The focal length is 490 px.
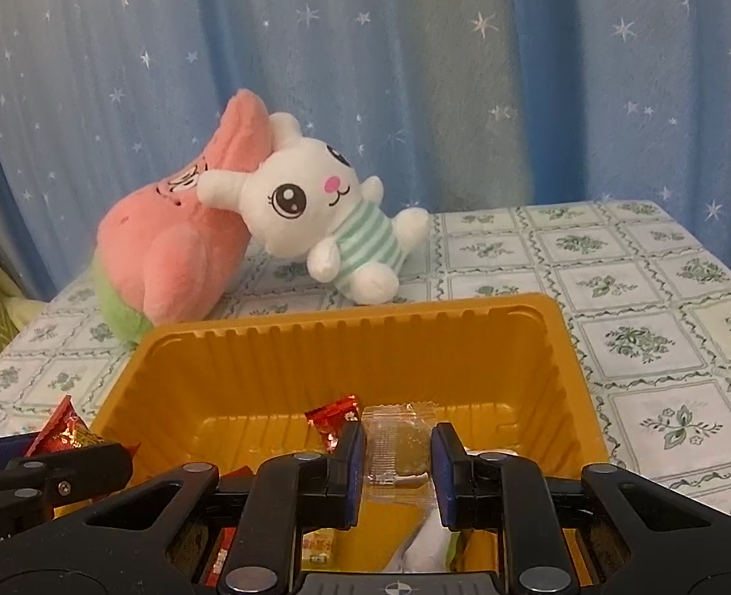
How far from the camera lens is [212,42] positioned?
0.72m

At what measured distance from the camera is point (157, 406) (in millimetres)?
304

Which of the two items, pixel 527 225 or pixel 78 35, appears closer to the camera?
pixel 527 225

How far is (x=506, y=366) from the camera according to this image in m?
0.29

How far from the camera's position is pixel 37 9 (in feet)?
2.38

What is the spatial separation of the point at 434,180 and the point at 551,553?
0.61m

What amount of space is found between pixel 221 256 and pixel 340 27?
0.40m

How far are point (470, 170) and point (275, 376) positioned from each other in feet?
1.27

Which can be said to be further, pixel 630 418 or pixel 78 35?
pixel 78 35

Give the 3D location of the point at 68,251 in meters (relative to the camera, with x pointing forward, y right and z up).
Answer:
(1.086, -0.738, 0.119)

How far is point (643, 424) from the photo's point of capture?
268 millimetres

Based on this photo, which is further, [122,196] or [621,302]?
[122,196]

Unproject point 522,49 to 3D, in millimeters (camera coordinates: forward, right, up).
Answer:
(562, 196, 319)

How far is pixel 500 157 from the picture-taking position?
562 mm

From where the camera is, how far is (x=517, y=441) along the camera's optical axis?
278mm

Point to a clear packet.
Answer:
[399,443]

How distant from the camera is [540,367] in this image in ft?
0.85

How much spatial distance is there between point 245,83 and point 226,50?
0.07 metres
